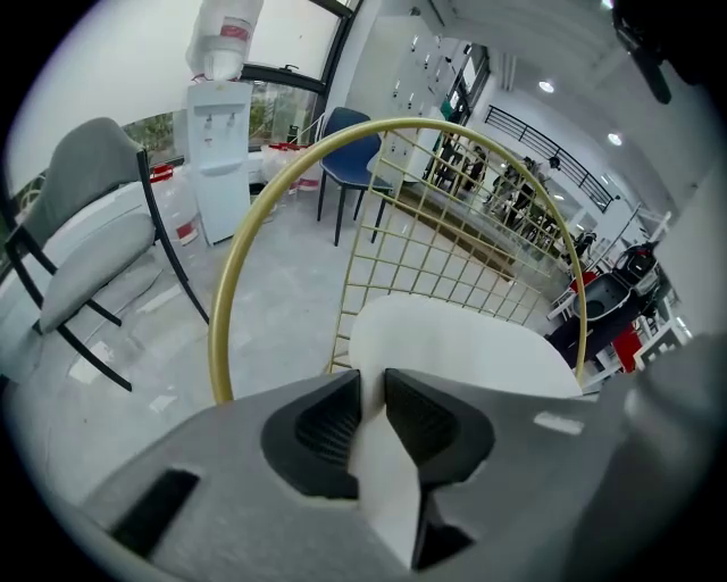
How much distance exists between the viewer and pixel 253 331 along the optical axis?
1.941 feet

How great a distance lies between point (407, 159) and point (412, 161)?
16.0cm

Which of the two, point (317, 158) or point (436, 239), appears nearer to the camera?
point (317, 158)

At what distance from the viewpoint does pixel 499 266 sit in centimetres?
159.1

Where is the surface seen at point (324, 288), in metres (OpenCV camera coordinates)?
(-0.214, -0.012, 0.836)

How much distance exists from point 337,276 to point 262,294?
1.269 ft

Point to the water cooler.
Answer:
[220, 152]

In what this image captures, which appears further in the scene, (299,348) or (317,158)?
(299,348)

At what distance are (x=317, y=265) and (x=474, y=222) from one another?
82.50 inches

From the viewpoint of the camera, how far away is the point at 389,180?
1710 millimetres

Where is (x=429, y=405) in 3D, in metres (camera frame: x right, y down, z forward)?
(0.029, 0.053, 0.068)

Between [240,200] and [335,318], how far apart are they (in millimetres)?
836

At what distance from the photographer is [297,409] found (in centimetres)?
6.7

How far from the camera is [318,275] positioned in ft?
2.884

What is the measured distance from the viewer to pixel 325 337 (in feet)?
2.218

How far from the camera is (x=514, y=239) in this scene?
2.061 metres

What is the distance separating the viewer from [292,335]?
0.634 meters

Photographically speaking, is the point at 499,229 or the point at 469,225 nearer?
the point at 469,225
